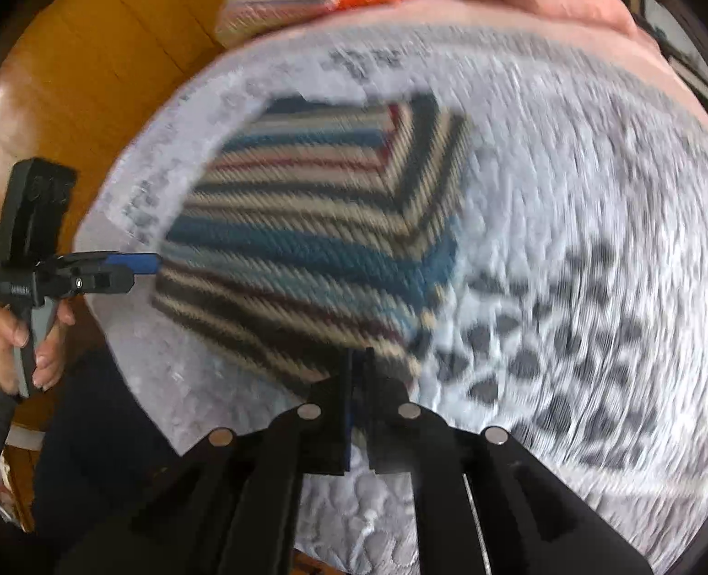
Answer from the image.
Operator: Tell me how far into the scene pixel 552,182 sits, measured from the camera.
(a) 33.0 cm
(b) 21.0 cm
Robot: (b)
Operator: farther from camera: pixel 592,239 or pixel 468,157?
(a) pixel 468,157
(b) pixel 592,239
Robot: (a)
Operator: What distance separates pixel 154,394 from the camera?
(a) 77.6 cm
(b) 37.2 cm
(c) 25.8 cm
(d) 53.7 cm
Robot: (c)
